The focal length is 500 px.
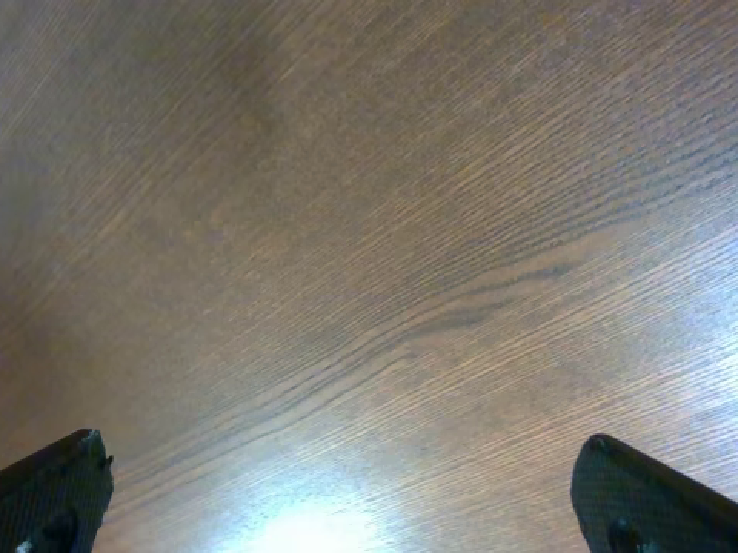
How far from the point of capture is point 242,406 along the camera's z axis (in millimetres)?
340

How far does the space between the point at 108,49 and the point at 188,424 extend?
10.15 inches

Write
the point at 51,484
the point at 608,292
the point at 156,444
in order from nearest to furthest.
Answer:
1. the point at 51,484
2. the point at 608,292
3. the point at 156,444

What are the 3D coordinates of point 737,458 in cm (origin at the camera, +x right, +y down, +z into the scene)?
(18.6, 9.2, 26.1)

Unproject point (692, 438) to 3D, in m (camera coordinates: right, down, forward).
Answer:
(0.166, 0.083, 0.264)

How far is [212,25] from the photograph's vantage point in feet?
0.891

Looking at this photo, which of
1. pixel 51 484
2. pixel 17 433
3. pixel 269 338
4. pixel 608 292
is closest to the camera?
pixel 51 484

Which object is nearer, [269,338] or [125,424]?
[269,338]

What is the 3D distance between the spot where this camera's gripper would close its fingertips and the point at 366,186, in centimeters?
19.7

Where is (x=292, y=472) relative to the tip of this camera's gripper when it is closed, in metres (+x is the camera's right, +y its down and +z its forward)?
(-0.048, 0.102, 0.250)

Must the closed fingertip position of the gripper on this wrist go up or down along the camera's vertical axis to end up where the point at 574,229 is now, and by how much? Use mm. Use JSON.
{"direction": "up", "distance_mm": 58}

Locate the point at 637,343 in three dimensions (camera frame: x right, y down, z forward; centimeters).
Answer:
(13.5, 3.4, 25.8)

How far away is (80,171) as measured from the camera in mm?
323

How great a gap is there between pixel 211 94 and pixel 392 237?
134mm

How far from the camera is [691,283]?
24.4 centimetres

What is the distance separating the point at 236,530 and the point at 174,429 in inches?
3.64

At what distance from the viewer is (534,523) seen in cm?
30.3

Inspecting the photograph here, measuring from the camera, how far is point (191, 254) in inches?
12.50

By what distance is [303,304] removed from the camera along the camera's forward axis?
12.00 inches

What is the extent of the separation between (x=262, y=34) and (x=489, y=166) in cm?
14.1

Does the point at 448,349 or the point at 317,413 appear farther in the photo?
the point at 317,413

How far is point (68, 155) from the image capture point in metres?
0.323

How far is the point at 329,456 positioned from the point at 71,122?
11.01 inches

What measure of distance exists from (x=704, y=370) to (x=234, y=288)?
26.2cm

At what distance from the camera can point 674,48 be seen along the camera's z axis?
220 millimetres

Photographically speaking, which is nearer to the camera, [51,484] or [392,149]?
[51,484]

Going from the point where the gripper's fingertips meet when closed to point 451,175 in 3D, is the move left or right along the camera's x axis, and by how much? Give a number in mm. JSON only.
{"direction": "right", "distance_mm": 48}
